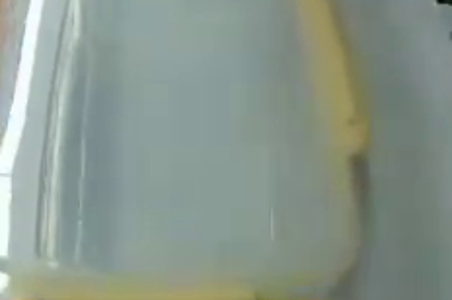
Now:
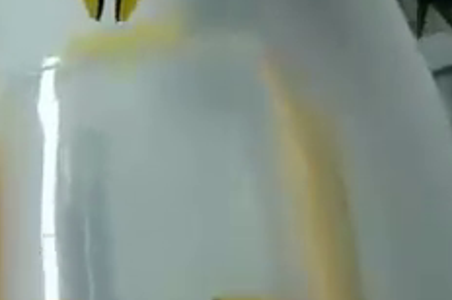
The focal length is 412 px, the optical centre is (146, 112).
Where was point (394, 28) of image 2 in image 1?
out of view
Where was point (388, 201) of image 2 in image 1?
[395, 93]
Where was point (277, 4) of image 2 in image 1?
out of view
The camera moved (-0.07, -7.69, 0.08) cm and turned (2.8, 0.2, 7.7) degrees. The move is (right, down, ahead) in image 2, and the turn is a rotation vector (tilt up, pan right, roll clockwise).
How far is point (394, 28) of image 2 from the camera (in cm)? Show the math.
Match in image 1: out of view, so can't triangulate
Depth by eye ≈ 27.5 cm
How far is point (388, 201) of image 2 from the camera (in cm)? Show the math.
Match in image 1: (395, 93)
Lens distortion: too large to triangulate
Depth by eye ≈ 22.0 cm
